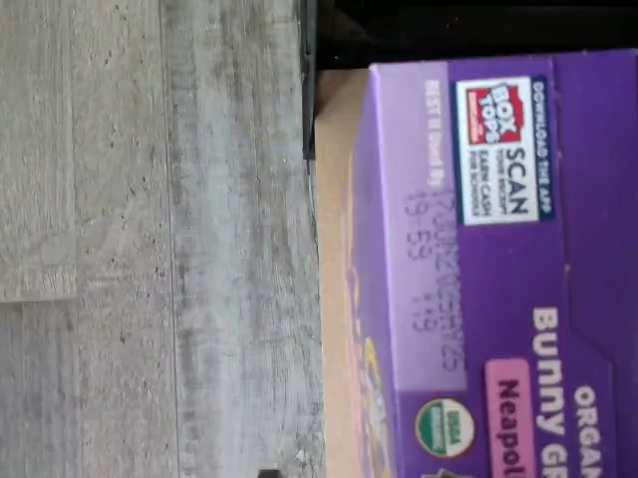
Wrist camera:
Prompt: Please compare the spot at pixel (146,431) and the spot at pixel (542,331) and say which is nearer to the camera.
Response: the spot at pixel (542,331)

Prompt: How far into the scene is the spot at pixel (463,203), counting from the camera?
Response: approximately 4.1 inches

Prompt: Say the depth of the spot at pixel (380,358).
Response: approximately 4.7 inches

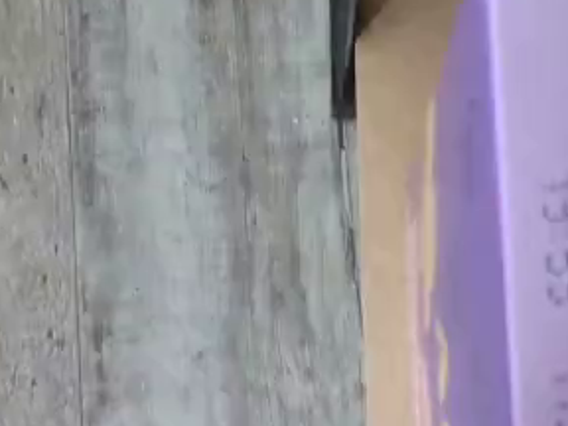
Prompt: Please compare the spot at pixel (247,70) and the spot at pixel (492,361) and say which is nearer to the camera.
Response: the spot at pixel (492,361)

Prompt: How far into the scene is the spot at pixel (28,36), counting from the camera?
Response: approximately 15.5 inches

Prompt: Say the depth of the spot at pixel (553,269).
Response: approximately 4.3 inches

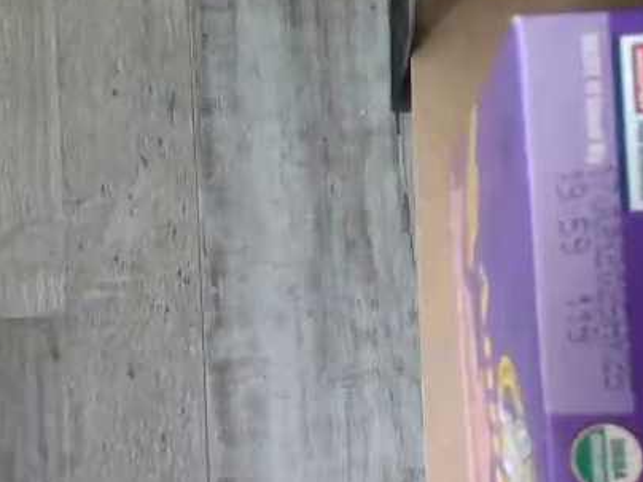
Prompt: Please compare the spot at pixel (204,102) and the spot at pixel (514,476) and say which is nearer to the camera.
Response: the spot at pixel (514,476)

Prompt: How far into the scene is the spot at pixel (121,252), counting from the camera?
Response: approximately 16.2 inches

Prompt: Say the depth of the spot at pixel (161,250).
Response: approximately 16.2 inches

